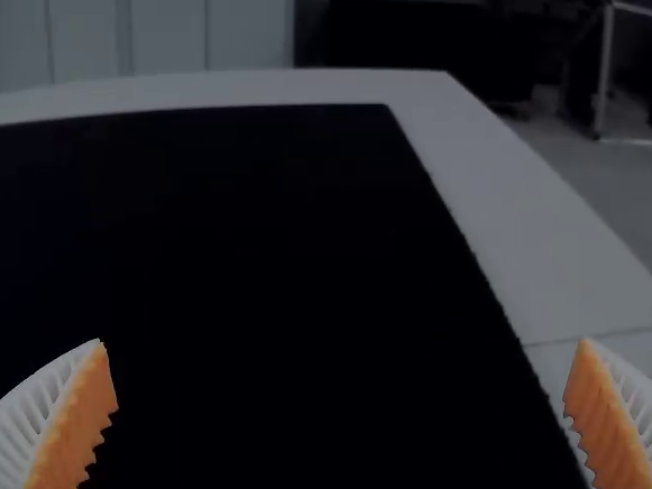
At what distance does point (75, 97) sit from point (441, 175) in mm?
651

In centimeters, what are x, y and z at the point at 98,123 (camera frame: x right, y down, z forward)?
(-31.7, -16.9, 79.6)

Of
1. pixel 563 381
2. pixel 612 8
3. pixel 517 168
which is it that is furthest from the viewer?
pixel 612 8

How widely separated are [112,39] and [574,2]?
9.892ft

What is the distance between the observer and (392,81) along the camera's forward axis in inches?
41.48

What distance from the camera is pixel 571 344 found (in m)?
0.44

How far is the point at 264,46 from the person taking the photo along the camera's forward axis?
3451 millimetres

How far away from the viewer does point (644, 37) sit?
392.1 centimetres

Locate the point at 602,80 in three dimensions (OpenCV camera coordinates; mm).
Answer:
(1457, -881, 2876)

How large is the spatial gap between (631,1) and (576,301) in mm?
4261

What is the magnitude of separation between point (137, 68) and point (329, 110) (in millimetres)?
2976

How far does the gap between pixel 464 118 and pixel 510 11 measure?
3237 millimetres

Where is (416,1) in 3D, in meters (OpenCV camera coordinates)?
(0.600, -1.620, 3.801)

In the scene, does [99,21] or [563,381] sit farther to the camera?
[99,21]

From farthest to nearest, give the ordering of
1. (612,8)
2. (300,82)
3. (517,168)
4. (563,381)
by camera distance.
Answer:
(612,8), (300,82), (517,168), (563,381)

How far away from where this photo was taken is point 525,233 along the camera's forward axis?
586 millimetres

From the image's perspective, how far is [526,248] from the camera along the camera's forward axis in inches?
22.17

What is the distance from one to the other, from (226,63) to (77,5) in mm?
1025

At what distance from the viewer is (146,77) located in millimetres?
1056

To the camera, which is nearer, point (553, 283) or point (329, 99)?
point (553, 283)

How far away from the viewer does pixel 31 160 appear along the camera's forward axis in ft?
2.25

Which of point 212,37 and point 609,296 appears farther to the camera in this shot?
point 212,37

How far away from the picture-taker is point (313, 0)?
12.702 feet
